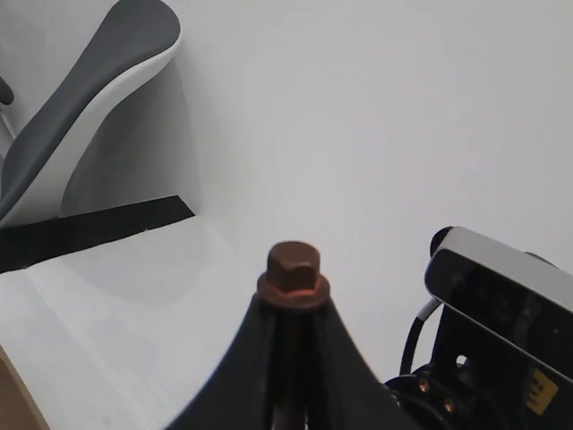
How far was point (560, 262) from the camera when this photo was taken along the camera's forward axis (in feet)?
1.405

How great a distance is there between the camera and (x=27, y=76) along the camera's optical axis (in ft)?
2.518

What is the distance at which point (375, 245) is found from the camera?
51.8 centimetres

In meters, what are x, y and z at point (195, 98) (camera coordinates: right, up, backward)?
(-0.123, 0.132, -0.597)

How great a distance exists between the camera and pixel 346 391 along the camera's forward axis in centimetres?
7.9

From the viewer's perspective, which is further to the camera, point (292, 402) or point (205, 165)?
point (205, 165)

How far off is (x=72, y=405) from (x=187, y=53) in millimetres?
427

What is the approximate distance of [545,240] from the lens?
1.419ft

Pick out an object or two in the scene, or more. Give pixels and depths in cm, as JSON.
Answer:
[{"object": "copper bolt", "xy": [294, 271], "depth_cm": 9.6}]

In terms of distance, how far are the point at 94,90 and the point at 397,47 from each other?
1.030ft

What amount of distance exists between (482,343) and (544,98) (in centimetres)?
31.9

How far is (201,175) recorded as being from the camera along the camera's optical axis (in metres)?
0.614

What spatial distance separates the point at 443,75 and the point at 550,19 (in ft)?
0.329

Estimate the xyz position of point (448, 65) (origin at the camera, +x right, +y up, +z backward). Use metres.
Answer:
(0.163, 0.132, -0.451)

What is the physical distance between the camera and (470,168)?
45.7 cm

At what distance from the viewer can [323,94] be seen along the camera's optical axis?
0.515m

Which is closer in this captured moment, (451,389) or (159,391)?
(451,389)

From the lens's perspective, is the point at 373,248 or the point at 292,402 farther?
the point at 373,248
